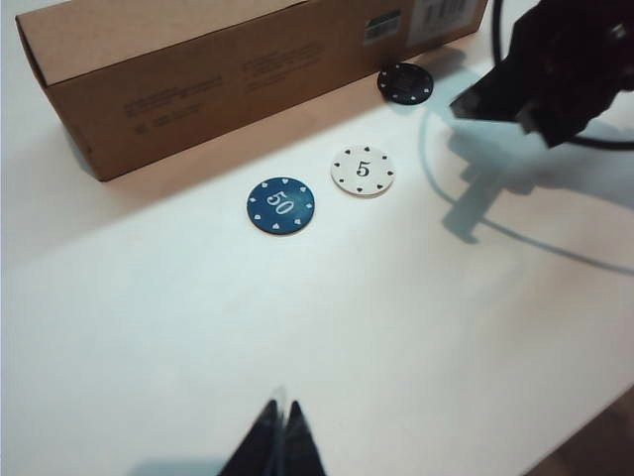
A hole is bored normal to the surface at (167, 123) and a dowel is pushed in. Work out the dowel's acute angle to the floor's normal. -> 88 degrees.
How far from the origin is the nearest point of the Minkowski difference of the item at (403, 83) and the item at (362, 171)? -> 4.6 centimetres.
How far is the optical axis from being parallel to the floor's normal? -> 31 degrees.
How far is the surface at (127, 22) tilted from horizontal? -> 0 degrees.
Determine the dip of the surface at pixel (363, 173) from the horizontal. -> 1 degree.
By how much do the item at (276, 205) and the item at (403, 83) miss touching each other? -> 9.3 centimetres.
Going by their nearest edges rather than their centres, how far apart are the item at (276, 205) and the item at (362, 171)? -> 1.7 centimetres.
